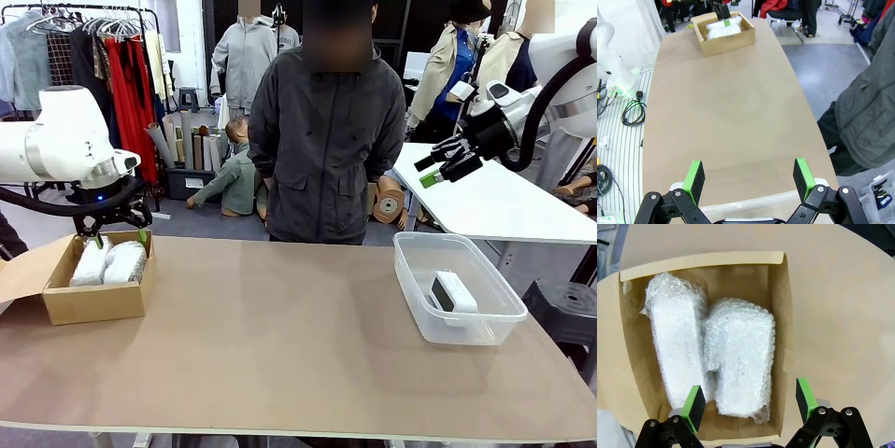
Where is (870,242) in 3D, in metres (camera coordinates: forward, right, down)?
(0.229, 0.242, -0.187)

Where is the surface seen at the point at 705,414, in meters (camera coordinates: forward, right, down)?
(0.256, -0.069, 0.126)

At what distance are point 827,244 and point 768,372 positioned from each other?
0.747 feet

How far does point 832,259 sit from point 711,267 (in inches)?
7.79

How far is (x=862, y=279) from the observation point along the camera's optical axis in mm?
248

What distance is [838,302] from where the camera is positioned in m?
0.26

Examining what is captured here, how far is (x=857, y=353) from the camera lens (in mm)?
288

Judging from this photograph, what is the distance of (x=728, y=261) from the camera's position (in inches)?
5.78

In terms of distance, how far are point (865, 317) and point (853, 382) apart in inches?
5.51

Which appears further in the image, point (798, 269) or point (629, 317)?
point (798, 269)

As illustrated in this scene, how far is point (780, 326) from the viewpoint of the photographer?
200 millimetres

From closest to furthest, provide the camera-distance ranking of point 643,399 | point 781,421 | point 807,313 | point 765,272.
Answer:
point 643,399 → point 781,421 → point 765,272 → point 807,313

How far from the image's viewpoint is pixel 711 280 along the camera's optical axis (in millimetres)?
234

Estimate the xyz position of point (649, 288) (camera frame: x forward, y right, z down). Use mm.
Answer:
(155, -106, -54)

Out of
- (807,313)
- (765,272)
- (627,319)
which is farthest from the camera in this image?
(807,313)

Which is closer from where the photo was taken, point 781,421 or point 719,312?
point 719,312

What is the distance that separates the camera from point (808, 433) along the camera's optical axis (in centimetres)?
7.5

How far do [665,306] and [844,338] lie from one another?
29.2cm

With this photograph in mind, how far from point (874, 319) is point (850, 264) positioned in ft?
0.40

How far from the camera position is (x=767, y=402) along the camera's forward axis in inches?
8.34

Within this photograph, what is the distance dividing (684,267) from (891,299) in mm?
390

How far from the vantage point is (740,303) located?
189 millimetres

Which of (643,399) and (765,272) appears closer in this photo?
(643,399)
